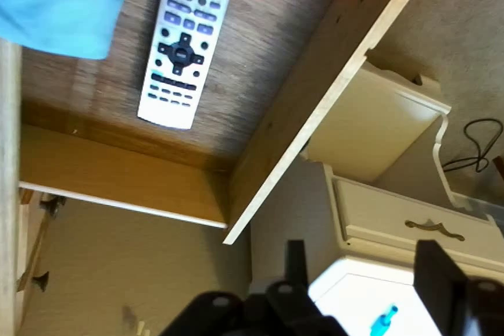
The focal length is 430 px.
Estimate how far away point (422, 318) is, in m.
0.75
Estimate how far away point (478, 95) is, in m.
1.18
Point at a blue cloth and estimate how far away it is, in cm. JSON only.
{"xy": [59, 27], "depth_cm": 19.5}
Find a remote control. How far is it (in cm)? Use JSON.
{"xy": [188, 18], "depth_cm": 33.9}
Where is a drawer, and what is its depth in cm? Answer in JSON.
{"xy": [385, 218], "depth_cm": 69.6}
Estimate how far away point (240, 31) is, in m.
0.36
